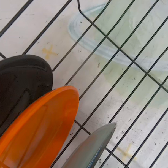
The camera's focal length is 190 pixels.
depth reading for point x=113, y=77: 11.2 inches
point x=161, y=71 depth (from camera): 11.1 inches
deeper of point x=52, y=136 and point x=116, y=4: Point x=116, y=4
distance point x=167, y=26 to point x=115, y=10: 3.3 inches
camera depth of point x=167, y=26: 11.7 inches
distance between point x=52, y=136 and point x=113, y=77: 4.8 inches
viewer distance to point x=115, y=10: 12.1 inches
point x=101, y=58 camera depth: 11.5 inches
